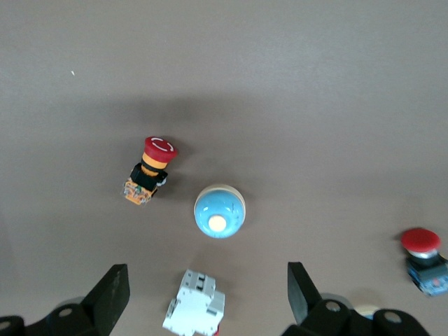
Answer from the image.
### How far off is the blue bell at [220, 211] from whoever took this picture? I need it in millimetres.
305 mm

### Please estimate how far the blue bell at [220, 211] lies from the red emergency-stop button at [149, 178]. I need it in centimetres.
8.9 cm

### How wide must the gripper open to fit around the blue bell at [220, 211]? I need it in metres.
0.061 m

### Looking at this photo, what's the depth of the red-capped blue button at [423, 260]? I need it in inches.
12.5 in

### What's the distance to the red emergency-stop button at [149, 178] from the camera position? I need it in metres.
0.309 m

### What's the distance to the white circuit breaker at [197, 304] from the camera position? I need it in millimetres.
348 mm

